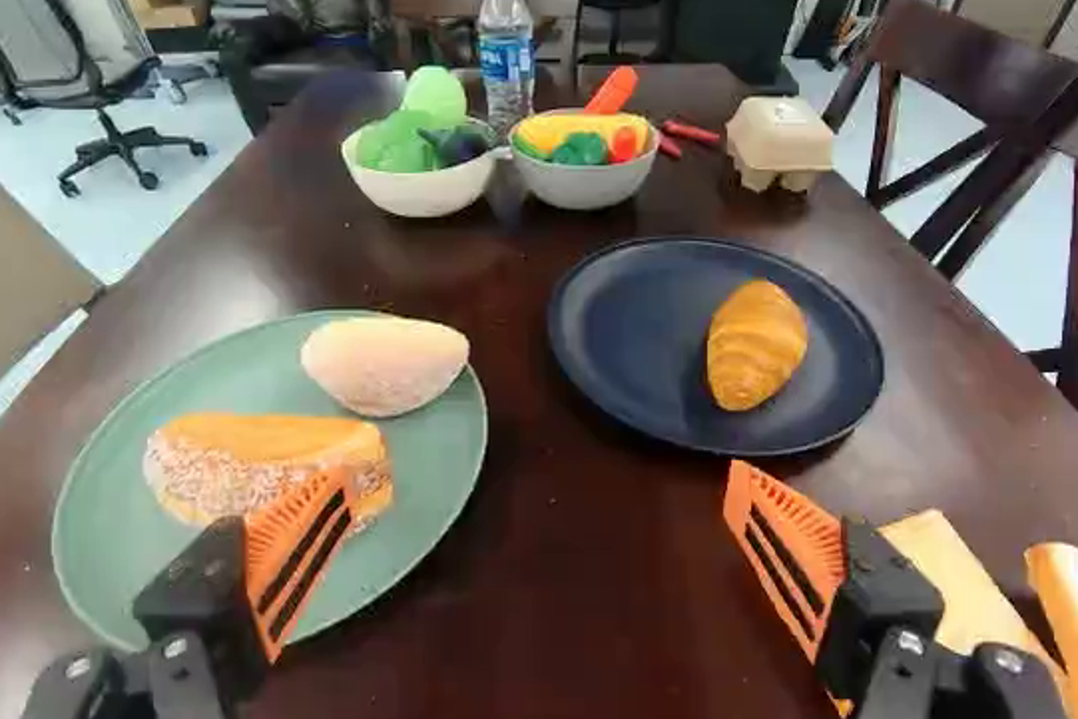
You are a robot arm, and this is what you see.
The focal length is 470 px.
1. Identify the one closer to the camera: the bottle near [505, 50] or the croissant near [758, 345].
the croissant
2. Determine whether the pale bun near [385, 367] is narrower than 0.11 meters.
yes
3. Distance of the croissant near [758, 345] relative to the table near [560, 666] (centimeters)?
23.8 centimeters
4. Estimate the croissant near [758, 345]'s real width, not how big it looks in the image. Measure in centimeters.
6.8 centimeters
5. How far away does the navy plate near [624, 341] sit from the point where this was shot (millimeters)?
382 millimeters
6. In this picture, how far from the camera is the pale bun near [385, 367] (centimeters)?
30.7 centimeters
